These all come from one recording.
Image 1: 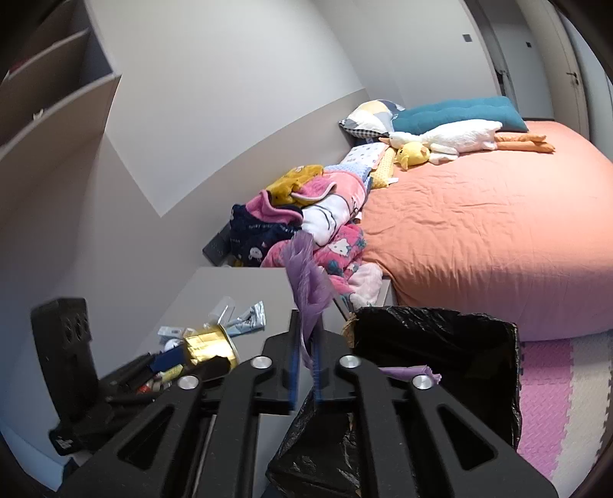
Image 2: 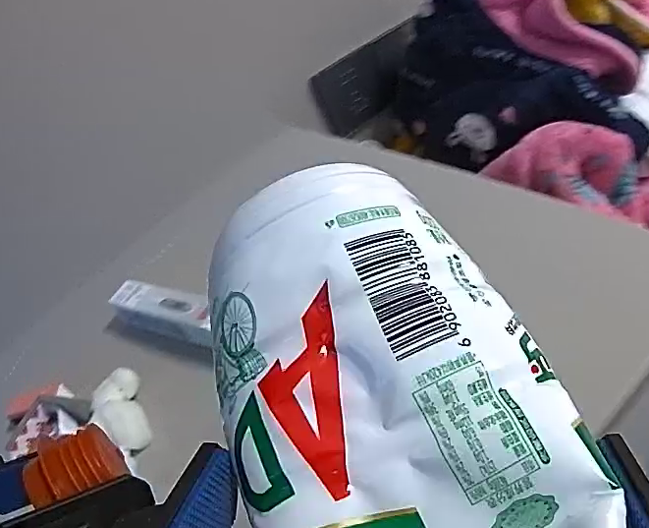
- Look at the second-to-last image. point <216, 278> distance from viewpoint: 62.0 cm
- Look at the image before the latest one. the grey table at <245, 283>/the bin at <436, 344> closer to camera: the bin
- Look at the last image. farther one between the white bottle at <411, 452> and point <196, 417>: point <196, 417>
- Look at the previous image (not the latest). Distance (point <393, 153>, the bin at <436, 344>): 134.0 cm
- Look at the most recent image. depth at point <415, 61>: 63.6 cm
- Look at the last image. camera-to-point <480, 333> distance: 10.4 cm
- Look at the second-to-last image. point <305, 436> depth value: 31.6 cm
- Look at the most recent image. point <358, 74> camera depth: 68.7 cm
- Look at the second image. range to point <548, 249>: 35.2 cm
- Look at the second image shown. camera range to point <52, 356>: 52.1 cm
